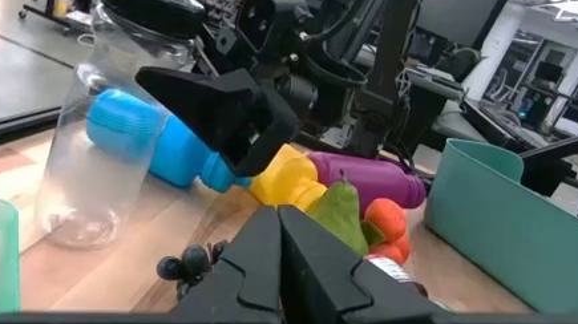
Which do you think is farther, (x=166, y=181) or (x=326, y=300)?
(x=166, y=181)

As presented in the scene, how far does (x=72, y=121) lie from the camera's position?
28.9cm

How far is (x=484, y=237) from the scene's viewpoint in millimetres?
569

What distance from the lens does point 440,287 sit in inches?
19.54

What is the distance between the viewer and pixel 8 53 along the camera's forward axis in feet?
9.602

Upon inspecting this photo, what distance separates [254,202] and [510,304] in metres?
0.311

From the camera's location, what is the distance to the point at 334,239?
0.286 feet

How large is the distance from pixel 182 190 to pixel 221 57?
0.198 metres

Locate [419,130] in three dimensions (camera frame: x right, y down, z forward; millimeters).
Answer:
(304, -75, 1059)

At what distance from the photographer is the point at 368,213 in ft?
1.505

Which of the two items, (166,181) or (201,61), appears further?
(166,181)

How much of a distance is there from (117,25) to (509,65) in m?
5.456

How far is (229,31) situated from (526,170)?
2.061 ft

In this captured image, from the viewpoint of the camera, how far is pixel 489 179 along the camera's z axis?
1.840ft

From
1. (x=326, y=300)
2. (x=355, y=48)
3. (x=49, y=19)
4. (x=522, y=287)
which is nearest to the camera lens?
(x=326, y=300)

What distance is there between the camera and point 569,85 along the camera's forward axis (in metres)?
5.004

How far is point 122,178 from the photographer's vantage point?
0.318 meters

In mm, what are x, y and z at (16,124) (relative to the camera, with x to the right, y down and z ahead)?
(-308, -42, 452)

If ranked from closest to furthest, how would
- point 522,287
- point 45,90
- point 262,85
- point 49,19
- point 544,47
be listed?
point 262,85, point 522,287, point 45,90, point 49,19, point 544,47

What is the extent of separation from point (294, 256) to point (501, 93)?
18.032 ft

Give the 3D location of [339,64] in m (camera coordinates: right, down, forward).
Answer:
(0.047, -0.095, 0.423)

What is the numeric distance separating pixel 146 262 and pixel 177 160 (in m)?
0.131
